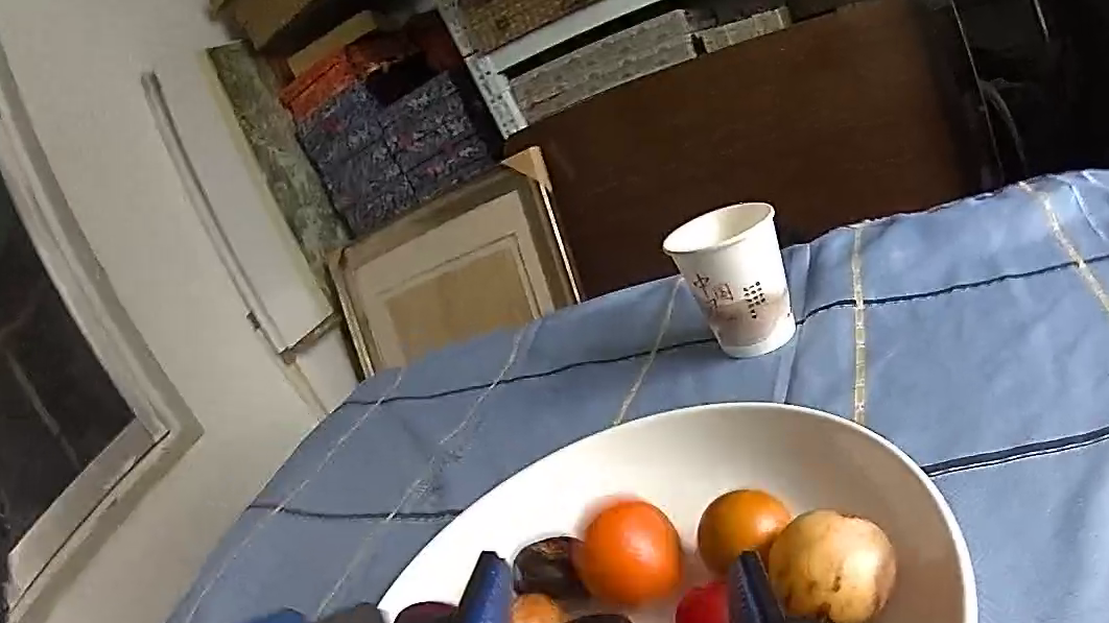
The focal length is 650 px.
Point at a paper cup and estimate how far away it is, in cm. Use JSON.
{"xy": [725, 253], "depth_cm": 36.8}
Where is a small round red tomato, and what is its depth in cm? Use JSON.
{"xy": [702, 616], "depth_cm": 21.3}
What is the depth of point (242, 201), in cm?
133.9
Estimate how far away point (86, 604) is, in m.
0.88
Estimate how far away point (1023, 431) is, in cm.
25.5
